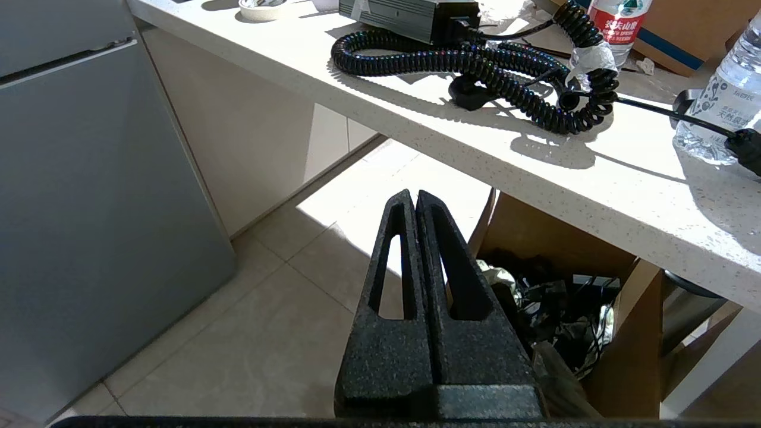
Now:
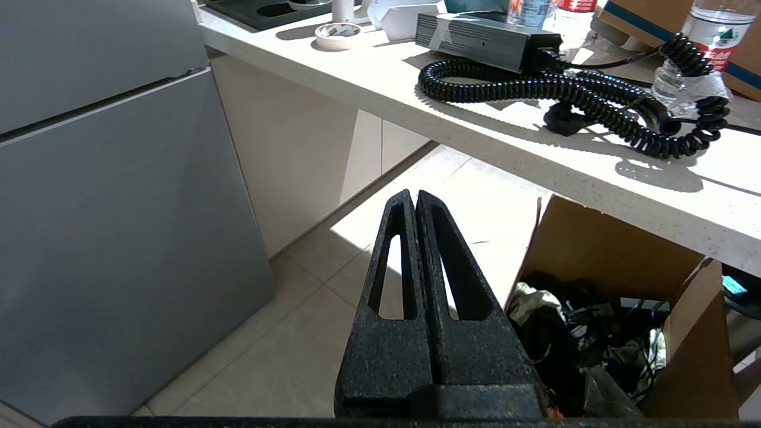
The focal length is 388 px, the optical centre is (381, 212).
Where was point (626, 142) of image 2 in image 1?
[529, 117]
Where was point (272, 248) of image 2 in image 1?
[232, 227]
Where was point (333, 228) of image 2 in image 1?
[299, 206]
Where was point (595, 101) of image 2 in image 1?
[494, 73]
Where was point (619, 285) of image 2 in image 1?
[575, 262]
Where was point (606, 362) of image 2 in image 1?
[557, 338]
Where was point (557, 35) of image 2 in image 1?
[474, 4]
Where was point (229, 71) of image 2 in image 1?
[163, 44]
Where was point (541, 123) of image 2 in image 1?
[448, 97]
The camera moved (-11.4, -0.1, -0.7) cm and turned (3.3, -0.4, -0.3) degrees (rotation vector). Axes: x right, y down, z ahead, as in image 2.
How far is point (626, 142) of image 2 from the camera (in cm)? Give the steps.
Same point in image 1: (529, 117)
Lens distortion: small
With the camera's turn undone = (529, 117) rotated by (-3.3, 0.4, 0.3) degrees = (531, 141)
Shift in x = 531 - 626 = -95 px
Pixels from centre = 531 - 381 = 150 px
Depth = (focal length · move right - pixels from centre · move ahead) / shift = (388 · (-11.4) - 150 · (-0.7)) / (-95) = (-4423.2 - (-105)) / (-95) = -4318.2 / (-95) = 45.5 cm
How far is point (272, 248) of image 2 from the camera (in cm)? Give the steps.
Same point in image 1: (232, 227)
Lens distortion: small
With the camera's turn undone = (232, 227) rotated by (-3.3, 0.4, 0.3) degrees = (234, 249)
Shift in x = 234 - 272 = -38 px
Pixels from centre = 234 - 381 = -147 px
Depth = (focal length · move right - pixels from centre · move ahead) / shift = (388 · (-11.4) - (-147) · (-0.7)) / (-38) = (-4423.2 - 102.9) / (-38) = -4526.1 / (-38) = 119.1 cm
